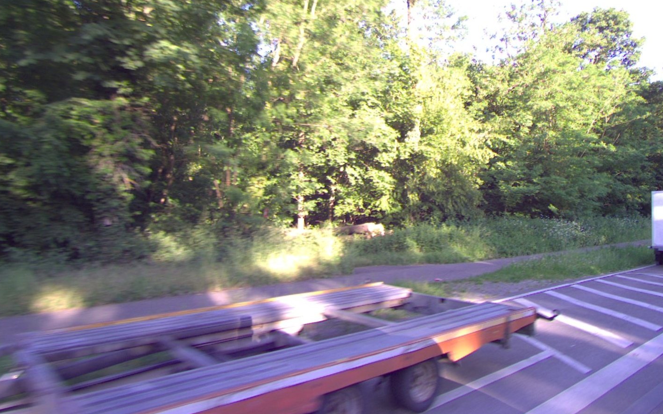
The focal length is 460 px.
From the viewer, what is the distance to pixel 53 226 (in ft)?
31.8

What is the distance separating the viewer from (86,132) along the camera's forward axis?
1012 centimetres

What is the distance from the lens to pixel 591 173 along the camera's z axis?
2537cm

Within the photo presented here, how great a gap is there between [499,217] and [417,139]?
5.26 metres

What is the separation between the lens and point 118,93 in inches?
390

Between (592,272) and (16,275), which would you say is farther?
(592,272)

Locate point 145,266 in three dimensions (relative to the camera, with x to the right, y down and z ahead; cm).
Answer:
(-370, 115, 923)

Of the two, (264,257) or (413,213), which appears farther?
(413,213)

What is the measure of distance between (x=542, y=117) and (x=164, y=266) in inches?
932

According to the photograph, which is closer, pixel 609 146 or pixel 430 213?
pixel 430 213

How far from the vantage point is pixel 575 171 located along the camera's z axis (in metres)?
20.6

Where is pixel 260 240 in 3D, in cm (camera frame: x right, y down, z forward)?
(-165, 74, 1084)

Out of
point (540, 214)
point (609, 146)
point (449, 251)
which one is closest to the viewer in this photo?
point (449, 251)

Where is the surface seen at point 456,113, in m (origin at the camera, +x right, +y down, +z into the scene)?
(5.62, -4.05, 20.74)

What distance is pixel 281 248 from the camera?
12520 mm

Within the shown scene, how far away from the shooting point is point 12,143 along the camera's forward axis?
28.5 ft

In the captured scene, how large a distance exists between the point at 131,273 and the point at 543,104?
22633 millimetres

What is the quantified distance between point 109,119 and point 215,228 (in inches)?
160

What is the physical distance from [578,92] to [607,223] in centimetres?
655

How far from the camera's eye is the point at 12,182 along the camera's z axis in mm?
8542

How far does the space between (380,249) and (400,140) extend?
337 inches

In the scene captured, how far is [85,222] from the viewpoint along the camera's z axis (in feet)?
37.7

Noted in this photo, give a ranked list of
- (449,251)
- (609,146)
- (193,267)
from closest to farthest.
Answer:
1. (193,267)
2. (449,251)
3. (609,146)
